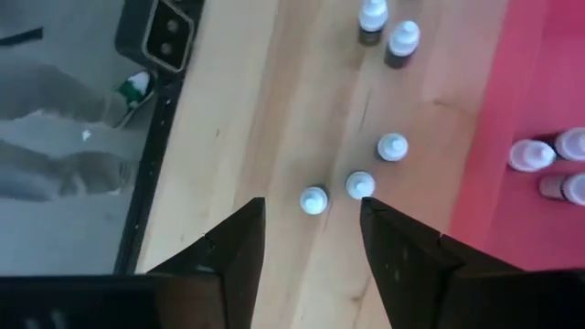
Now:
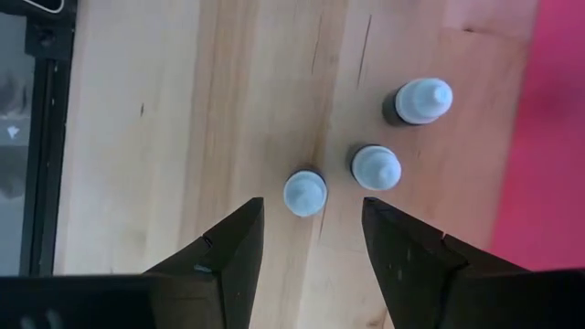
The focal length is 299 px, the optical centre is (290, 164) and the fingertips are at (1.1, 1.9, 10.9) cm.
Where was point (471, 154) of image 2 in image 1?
[430, 186]
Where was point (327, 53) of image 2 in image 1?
[342, 109]
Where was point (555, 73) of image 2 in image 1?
[495, 138]
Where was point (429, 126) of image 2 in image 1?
[399, 163]
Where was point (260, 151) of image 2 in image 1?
[290, 168]
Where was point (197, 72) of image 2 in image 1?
[256, 112]
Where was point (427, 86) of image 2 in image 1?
[395, 137]
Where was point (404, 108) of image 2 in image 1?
[382, 149]
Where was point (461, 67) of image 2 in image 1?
[430, 126]
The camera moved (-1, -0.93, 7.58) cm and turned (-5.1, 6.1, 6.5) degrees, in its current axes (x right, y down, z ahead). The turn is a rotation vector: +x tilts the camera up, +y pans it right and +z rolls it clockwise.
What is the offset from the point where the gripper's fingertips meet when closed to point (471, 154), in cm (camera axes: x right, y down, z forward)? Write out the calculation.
Same point in image 1: (430, 186)
Lens distortion: small
Corrected for the turn = (430, 186) rotated by (5.1, -6.1, -6.5) degrees = (393, 145)
Shift in x = 393 - 471 = -78 px
Pixels from centre = 393 - 290 = 103 px
Depth = (focal length · move right - pixels from centre · move ahead) / shift = (299 · (-1) - 103 · 7.58) / (-78) = (-299 - 780.74) / (-78) = -1079.74 / (-78) = 13.8 cm
Right of the camera = (x - centre x) · depth / focal length = (471 - 290) · 13.8 / 299 = 8.4 cm
Down from the camera = (y - centre y) · depth / focal length = (154 - 164) · 13.8 / 299 = -0.5 cm
Offset = (right, down, depth) - fingertips = (8.4, -0.5, 13.8) - (1.1, 1.9, 10.9) = (7.3, -2.4, 2.9) cm
Would closing now pinch that exact spot? no
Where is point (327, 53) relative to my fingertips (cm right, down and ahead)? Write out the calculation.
Same point in image 1: (342, 109)
Lens distortion: small
Corrected for the turn = (342, 109) rotated by (5.1, -6.1, -6.5) degrees = (302, 78)
Shift in x = 302 - 327 = -25 px
Pixels from centre = 302 - 290 = 12 px
Depth = (focal length · move right - pixels from centre · move ahead) / shift = (299 · (-1) - 12 · 7.58) / (-25) = (-299 - 90.96) / (-25) = -389.96 / (-25) = 15.6 cm
Right of the camera = (x - centre x) · depth / focal length = (327 - 290) · 15.6 / 299 = 1.9 cm
Down from the camera = (y - centre y) · depth / focal length = (53 - 164) · 15.6 / 299 = -5.8 cm
Offset = (right, down, depth) - fingertips = (1.9, -5.8, 15.6) - (1.1, 1.9, 10.9) = (0.8, -7.7, 4.7) cm
Would closing now pinch that exact spot? no
